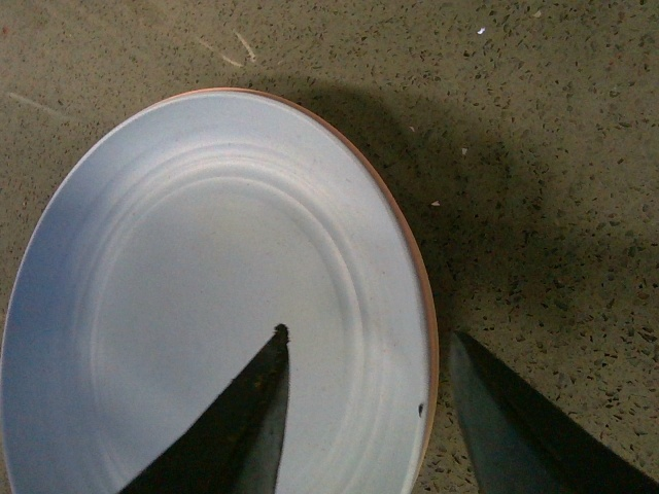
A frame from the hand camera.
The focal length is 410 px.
Q: From where this photo was taken, how far away is the point at column 306, row 352 (m)? Leave out the unit.
A: 0.171
Q: What's the distance to the point at column 251, row 306 from the camera position (m)? Leave out the unit.
A: 0.184
Q: The point at column 357, row 176 closer than 0.2 metres to the lens?
A: yes
